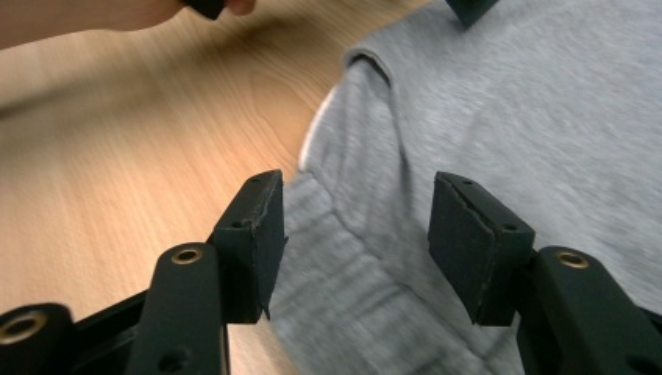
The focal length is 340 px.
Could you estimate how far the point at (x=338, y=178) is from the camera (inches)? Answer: Around 5.7 inches.
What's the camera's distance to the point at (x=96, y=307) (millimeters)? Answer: It's 122 millimeters away.
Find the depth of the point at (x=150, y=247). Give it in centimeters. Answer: It's roughly 13.3 centimeters from the lens.
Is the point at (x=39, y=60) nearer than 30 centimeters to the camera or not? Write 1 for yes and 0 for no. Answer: 1
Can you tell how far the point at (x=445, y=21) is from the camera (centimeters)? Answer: About 18.1 centimeters.
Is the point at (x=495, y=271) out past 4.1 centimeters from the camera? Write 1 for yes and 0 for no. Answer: 1
